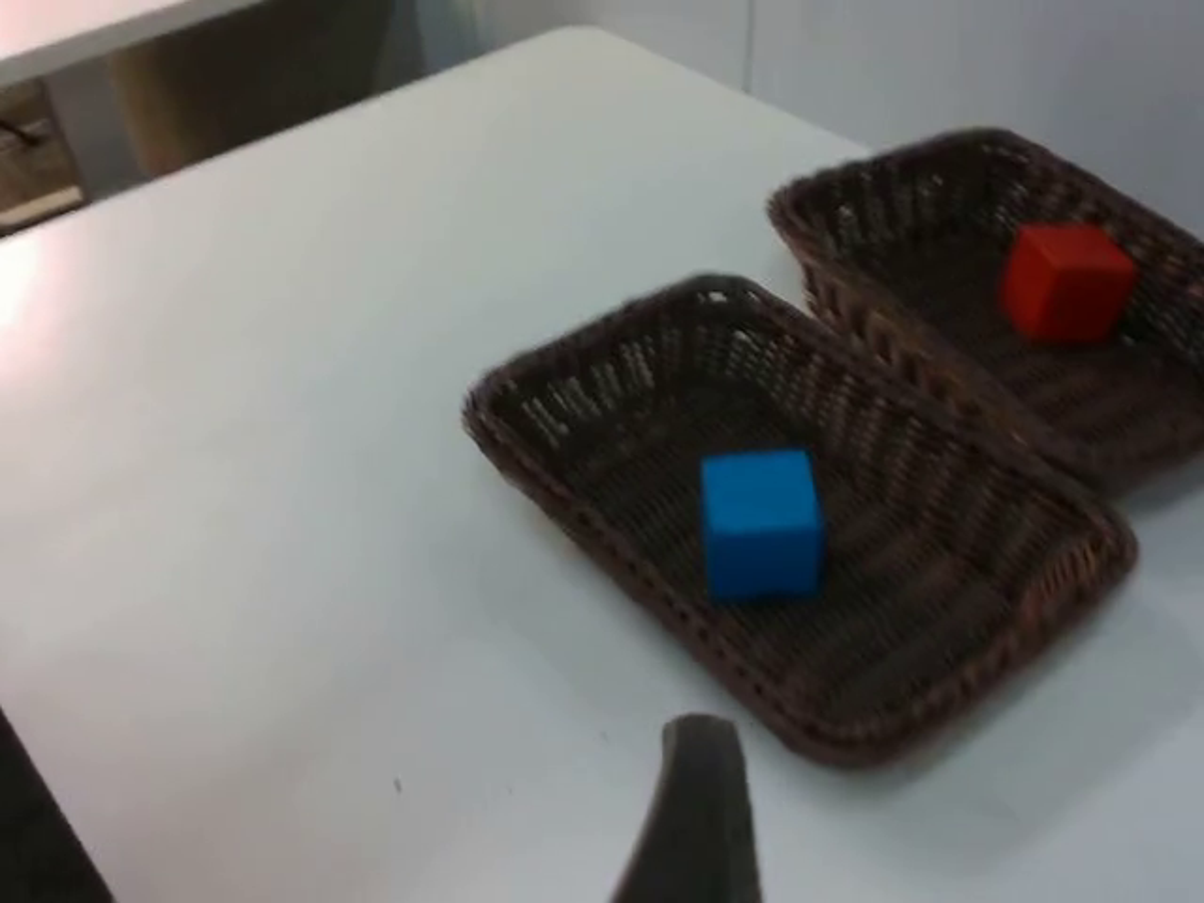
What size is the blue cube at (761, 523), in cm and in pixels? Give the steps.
Real span ≈ 6.7 cm
Edge pixels: (757, 454), (767, 595)
Span in pixels = sqrt((767 - 757)^2 + (595 - 454)^2) = 141 px
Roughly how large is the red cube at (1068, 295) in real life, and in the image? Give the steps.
Real span ≈ 6.6 cm
Edge pixels: (1065, 343), (1073, 226)
Span in pixels = sqrt((1073 - 1065)^2 + (343 - 226)^2) = 117 px
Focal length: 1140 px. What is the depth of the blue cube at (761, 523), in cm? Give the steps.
Distance = focal length * real span / span in pixels = 1140 * 6.7 / 141 = 54.2 cm
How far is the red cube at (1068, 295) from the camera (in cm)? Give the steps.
Distance = focal length * real span / span in pixels = 1140 * 6.6 / 117 = 64.3 cm
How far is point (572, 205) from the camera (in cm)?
83.6
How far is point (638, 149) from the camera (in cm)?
89.2
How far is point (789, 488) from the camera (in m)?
0.527
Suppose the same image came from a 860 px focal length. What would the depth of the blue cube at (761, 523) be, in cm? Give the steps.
Distance = focal length * real span / span in pixels = 860 * 6.7 / 141 = 40.9 cm
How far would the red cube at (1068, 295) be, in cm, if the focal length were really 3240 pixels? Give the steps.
Distance = focal length * real span / span in pixels = 3240 * 6.6 / 117 = 182.8 cm
